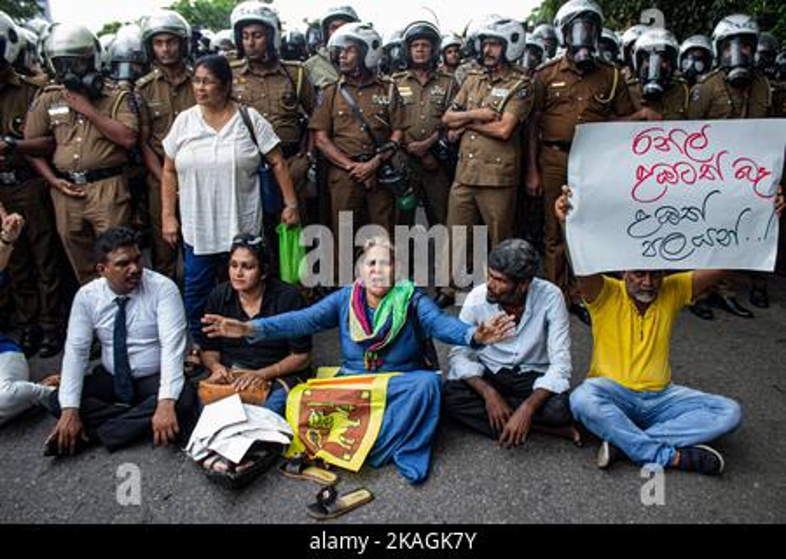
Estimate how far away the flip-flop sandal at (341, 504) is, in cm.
273.2
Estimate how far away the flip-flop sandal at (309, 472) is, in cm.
297.1
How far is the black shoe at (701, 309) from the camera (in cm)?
504.7
